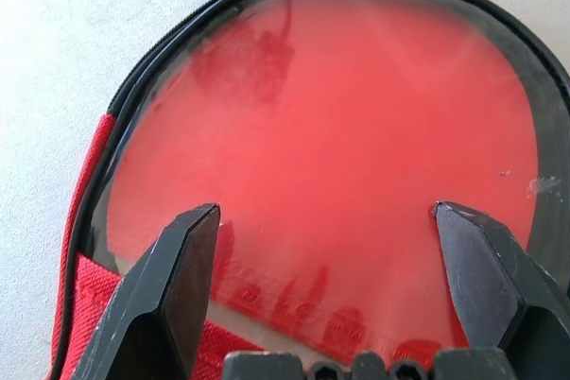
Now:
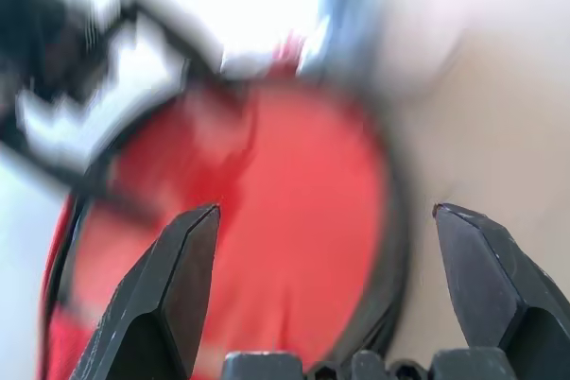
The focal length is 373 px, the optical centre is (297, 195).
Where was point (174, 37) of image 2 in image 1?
out of view
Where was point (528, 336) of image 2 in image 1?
on the gripper
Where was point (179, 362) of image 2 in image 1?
on the gripper
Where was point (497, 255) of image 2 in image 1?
on the gripper
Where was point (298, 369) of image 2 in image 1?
on the gripper
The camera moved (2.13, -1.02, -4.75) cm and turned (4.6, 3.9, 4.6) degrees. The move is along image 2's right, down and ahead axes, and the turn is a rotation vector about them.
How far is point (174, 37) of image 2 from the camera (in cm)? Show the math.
In image 1: out of view, so can't triangulate
Depth ≈ 19.6 cm
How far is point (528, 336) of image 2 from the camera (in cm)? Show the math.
In image 1: it moves with the camera, so can't triangulate
Depth ≈ 7.8 cm
